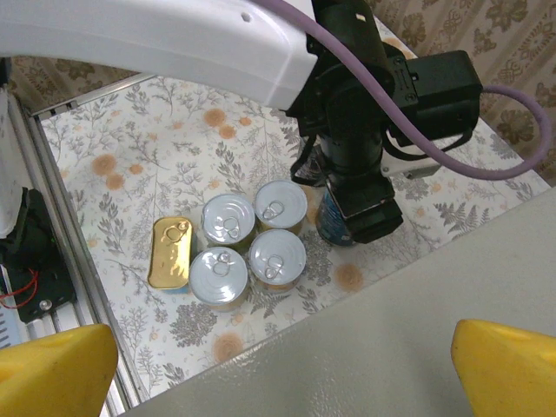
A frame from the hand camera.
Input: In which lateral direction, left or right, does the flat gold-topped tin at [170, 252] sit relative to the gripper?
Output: Left, I think.
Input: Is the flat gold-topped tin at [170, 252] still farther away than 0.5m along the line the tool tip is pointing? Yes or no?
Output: no
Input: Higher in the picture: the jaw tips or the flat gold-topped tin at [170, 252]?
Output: The flat gold-topped tin at [170, 252] is higher in the picture.
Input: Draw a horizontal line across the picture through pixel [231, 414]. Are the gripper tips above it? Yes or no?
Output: Yes.
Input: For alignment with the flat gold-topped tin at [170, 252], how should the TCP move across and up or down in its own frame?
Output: Move the gripper 0.145m left and 0.172m down.
